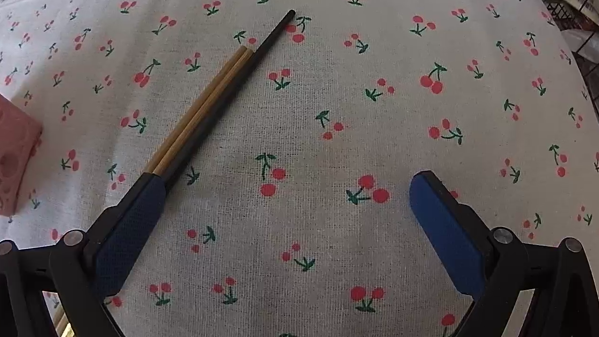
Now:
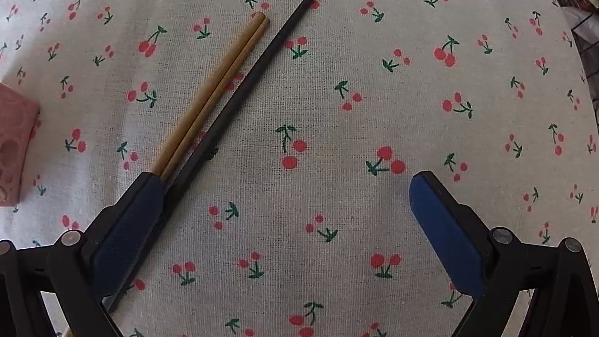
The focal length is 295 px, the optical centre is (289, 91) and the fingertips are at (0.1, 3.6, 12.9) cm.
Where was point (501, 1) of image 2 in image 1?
[492, 25]
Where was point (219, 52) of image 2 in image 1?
[206, 84]
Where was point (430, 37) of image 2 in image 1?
[416, 65]
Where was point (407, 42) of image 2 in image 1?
[392, 71]
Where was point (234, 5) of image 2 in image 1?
[223, 41]
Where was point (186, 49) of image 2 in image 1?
[176, 81]
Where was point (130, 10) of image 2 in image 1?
[129, 44]
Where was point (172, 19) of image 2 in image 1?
[166, 53]
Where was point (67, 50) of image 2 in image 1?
[71, 78]
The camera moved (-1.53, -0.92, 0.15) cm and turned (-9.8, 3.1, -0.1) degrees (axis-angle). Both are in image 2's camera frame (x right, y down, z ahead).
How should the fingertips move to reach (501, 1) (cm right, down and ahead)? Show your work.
Same point in image 1: (492, 25)
Lens distortion: too large to triangulate
Estimated depth ≈ 14.3 cm
Right of the camera ≈ 13.3 cm
Down from the camera ≈ -5.6 cm
Offset = (right, down, depth) − fingertips = (13.3, -5.6, 14.3) − (0.1, 3.6, 12.9) = (13.2, -9.2, 1.4) cm
If I closed now, would that point be between the fingertips? no
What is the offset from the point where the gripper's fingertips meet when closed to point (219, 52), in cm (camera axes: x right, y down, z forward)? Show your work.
Same point in image 1: (206, 84)
Lens distortion: small
Corrected for the turn = (206, 84) rotated by (9.8, -3.1, 0.1) degrees = (187, 32)
Shift in x = 187 − 219 = -32 px
Pixels from centre = 187 − 289 = -102 px
Depth = (focal length × move right − pixels from centre × move ahead) / shift = (295 × (-1.53) − (-102) × 0.15) / (-32) = (-451.35 − (-15.3)) / (-32) = -436.05 / (-32) = 13.6 cm
Right of the camera = (x − centre x) × depth / focal length = (219 − 289) × 13.6 / 295 = -3.2 cm
Down from the camera = (y − centre y) × depth / focal length = (52 − 91) × 13.6 / 295 = -1.8 cm
Offset = (right, down, depth) − fingertips = (-3.2, -1.8, 13.6) − (0.1, 3.6, 12.9) = (-3.3, -5.4, 0.7) cm
If I closed now, would that point be between the fingertips? no
